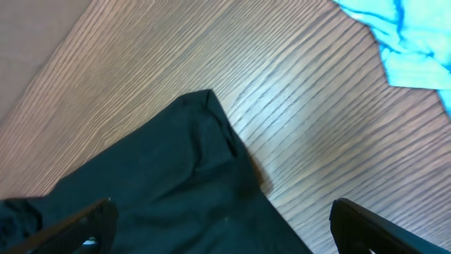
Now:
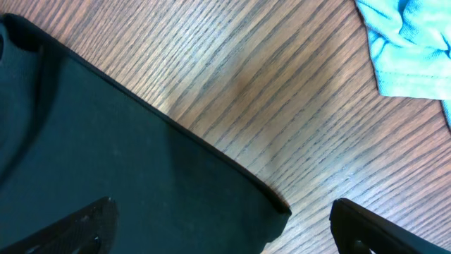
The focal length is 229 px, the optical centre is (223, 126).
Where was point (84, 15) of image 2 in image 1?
[204, 32]
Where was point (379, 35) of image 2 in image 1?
[385, 46]
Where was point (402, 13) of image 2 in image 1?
[399, 32]
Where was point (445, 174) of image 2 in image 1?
[450, 152]
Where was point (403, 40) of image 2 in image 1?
[401, 48]
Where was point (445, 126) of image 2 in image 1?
[443, 113]
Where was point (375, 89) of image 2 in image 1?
[386, 82]
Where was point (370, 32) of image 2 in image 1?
[380, 45]
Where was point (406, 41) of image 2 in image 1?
[403, 48]
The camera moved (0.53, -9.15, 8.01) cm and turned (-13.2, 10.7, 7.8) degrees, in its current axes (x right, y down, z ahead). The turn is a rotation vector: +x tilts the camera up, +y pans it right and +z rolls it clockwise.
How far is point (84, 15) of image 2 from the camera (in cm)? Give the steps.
Same point in image 1: (204, 32)
Lens distortion: small
With the camera's turn undone = (204, 32) rotated by (13.2, -10.7, -7.8) degrees = (135, -36)
Disparity in x = 135 - 84 = 51 px
Pixels from centre = 135 - 223 = -88 px
Depth = (focal length * move right - pixels from centre * move ahead) / disparity = (229 * 0.53 - (-88) * 8.01) / 51 = (121.37 - (-704.88)) / 51 = 826.25 / 51 = 16.2 cm
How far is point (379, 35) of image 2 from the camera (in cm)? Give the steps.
Same point in image 1: (385, 46)
Lens distortion: small
With the camera's turn undone = (385, 46) rotated by (13.2, -10.7, -7.8) degrees = (327, -26)
Disparity in y = -26 - 35 = -61 px
Pixels from centre = -26 - 126 = -152 px
Depth = (focal length * move down - pixels from centre * move ahead) / disparity = (229 * (-9.15) - (-152) * 8.01) / (-61) = (-2095.35 - (-1217.52)) / (-61) = -877.83 / (-61) = 14.4 cm
